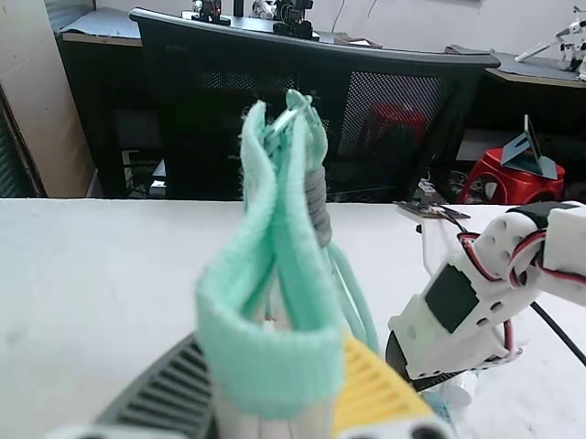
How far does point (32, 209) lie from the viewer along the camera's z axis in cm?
43.9

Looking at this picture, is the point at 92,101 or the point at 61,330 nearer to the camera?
the point at 61,330

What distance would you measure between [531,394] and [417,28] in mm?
1799

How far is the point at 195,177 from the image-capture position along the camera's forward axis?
715 mm

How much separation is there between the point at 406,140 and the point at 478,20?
4.840ft

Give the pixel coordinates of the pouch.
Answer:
(279, 229)

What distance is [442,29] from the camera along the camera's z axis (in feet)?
5.980

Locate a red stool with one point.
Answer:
(500, 174)

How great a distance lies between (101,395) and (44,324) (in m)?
0.086

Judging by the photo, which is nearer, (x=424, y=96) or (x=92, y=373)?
(x=92, y=373)

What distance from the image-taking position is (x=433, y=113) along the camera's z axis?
0.681m

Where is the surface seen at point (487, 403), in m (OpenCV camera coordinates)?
(0.141, 0.134, 0.303)

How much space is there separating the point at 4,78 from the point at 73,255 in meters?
0.795

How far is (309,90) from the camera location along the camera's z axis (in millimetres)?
612

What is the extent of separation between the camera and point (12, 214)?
0.431 metres

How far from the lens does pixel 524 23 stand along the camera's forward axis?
6.097 feet

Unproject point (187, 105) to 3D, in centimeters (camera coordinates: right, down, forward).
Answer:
(-15.6, -16.8, 60.3)

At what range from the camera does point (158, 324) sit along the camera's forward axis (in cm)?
32.6

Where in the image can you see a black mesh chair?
(411, 101)

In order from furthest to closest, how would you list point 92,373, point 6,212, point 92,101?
point 92,101 → point 6,212 → point 92,373
